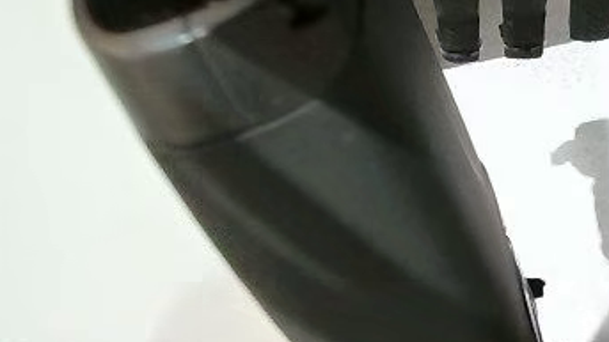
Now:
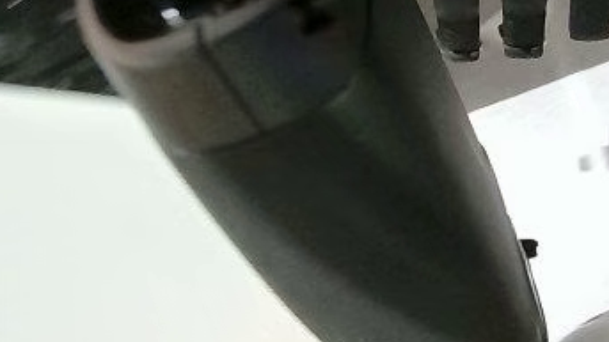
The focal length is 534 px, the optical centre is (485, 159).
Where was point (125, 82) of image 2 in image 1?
on the gripper
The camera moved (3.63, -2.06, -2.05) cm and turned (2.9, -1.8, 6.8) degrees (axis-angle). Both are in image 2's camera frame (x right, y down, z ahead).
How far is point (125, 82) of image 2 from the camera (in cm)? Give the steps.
Same point in image 1: it moves with the camera, so can't triangulate
Depth by eye ≈ 5.2 cm
